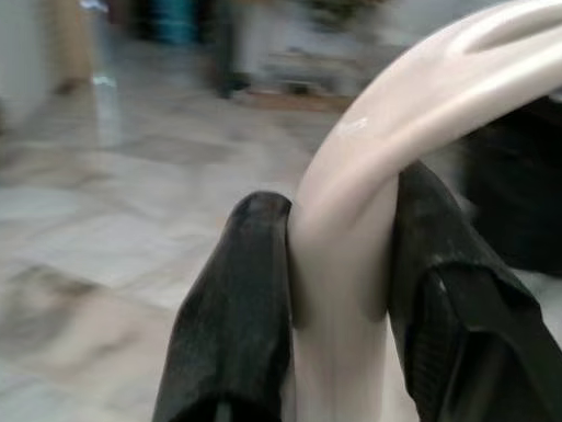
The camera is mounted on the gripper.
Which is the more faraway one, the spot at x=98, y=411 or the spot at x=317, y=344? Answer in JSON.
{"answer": "spot at x=98, y=411"}
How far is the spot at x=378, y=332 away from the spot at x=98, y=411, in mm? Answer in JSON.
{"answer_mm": 989}
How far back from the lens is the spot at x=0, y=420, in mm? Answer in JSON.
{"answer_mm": 886}
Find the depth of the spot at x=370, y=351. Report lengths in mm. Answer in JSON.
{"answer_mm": 91}
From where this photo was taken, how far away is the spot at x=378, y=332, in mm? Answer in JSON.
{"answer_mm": 87}
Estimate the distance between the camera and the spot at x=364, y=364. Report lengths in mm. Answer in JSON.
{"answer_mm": 93}
